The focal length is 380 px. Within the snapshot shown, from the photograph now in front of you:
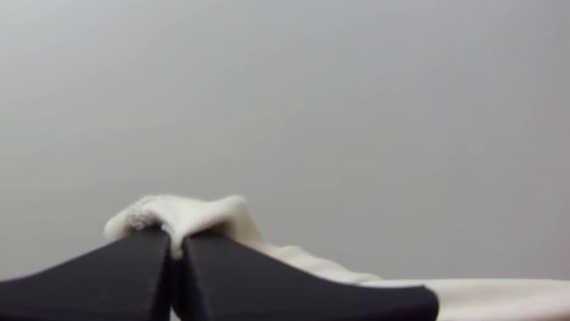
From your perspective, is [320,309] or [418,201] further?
[418,201]

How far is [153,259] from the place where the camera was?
0.069m

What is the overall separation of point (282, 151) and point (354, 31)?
0.160m

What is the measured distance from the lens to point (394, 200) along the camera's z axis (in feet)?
1.314

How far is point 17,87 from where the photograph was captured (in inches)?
13.31

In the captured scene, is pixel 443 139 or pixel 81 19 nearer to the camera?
pixel 81 19

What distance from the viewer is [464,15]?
0.447 m

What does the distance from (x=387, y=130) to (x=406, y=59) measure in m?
0.090

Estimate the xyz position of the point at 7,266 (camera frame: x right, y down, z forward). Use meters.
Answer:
(-0.290, 0.125, 0.318)

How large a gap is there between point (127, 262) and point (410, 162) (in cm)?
38.4

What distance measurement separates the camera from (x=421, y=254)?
0.397 m

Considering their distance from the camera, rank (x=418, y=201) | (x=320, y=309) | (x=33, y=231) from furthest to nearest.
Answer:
(x=418, y=201) → (x=33, y=231) → (x=320, y=309)

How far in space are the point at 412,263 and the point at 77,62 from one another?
1.401 ft

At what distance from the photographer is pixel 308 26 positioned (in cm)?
40.0

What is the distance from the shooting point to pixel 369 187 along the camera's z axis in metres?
0.398

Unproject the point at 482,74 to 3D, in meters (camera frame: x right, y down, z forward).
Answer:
(0.266, -0.101, 0.440)

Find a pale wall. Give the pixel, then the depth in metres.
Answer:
(245, 47), 0.386 metres

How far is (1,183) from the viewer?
1.073 feet
